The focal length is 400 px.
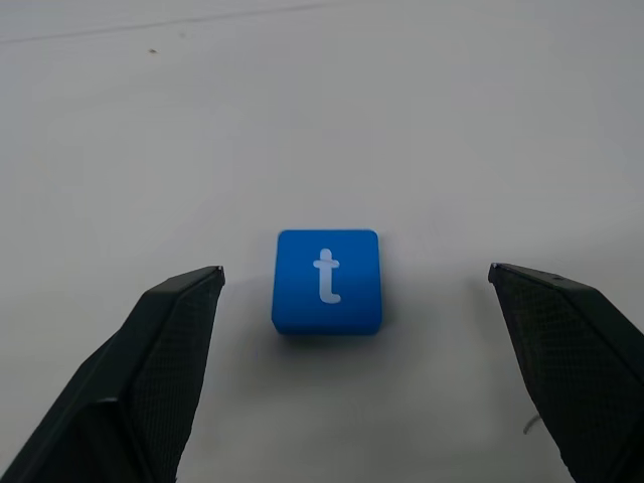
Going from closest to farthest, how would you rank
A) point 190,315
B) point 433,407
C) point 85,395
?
point 85,395, point 190,315, point 433,407

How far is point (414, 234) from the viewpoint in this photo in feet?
0.462

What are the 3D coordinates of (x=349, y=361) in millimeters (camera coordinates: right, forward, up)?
(9, 117, -36)

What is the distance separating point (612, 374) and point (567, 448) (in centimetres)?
1.9

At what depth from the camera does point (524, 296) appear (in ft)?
0.289

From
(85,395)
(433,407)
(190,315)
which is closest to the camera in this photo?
(85,395)

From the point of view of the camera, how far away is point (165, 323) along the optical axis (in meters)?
0.068

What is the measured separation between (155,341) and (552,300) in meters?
0.074

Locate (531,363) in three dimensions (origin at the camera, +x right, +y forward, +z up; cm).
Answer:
(4.5, 8.3, -2.6)

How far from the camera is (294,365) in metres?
0.115

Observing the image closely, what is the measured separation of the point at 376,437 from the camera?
0.104 meters

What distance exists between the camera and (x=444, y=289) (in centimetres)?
12.9

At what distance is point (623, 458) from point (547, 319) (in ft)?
0.083

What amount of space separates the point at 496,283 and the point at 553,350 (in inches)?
1.09

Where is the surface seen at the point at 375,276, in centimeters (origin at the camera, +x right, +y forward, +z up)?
(1.8, 12.4, -1.1)

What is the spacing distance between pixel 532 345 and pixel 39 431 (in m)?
0.089

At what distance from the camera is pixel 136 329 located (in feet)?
0.217

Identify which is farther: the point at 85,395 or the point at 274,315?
the point at 274,315

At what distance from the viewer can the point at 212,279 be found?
0.309 feet

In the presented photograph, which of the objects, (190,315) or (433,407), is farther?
(433,407)

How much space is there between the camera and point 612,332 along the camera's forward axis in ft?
0.213

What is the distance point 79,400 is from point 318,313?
6.9 centimetres

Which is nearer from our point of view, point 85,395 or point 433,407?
point 85,395
